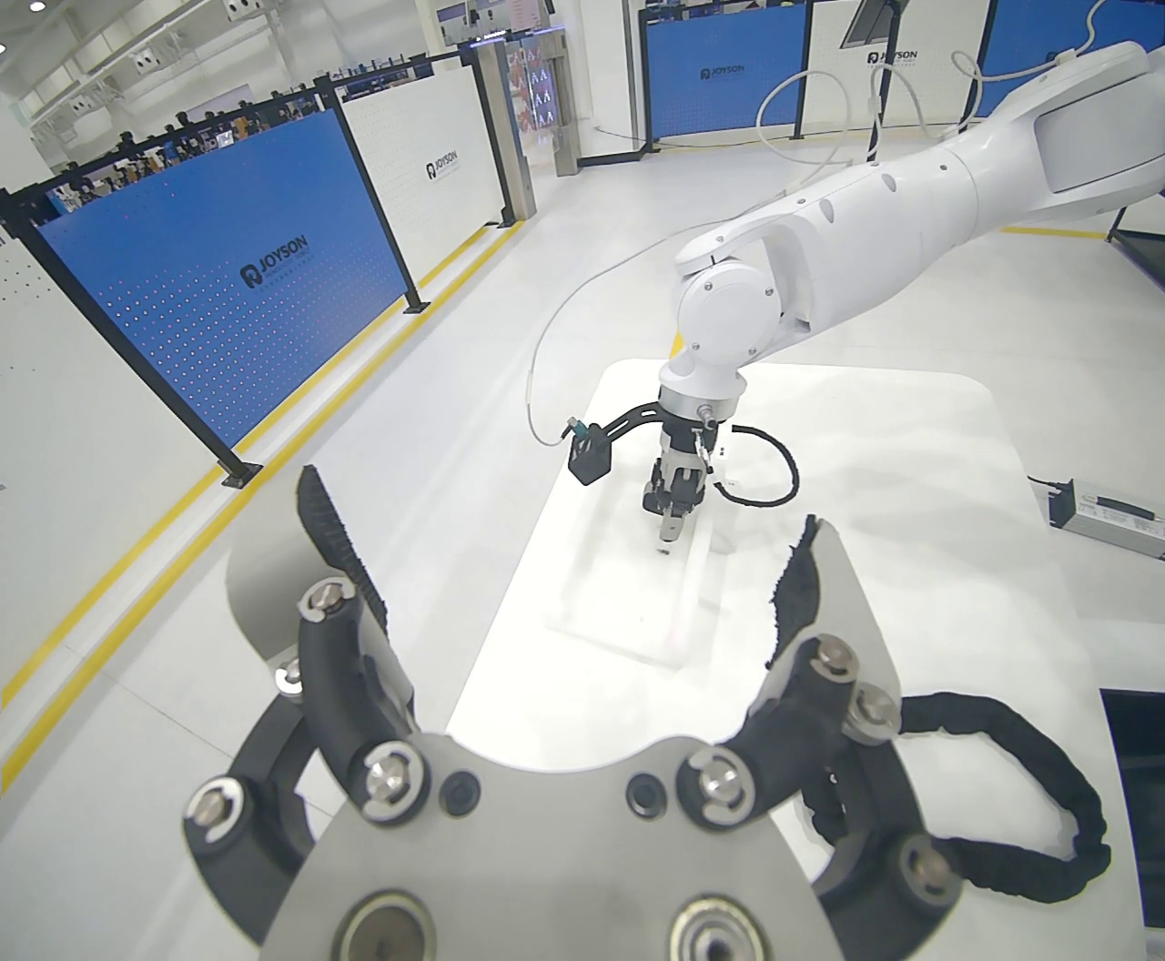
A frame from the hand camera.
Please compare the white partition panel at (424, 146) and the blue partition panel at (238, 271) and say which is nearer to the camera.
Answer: The blue partition panel is closest.
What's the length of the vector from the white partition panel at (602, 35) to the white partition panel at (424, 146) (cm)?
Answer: I'd say 249 cm.
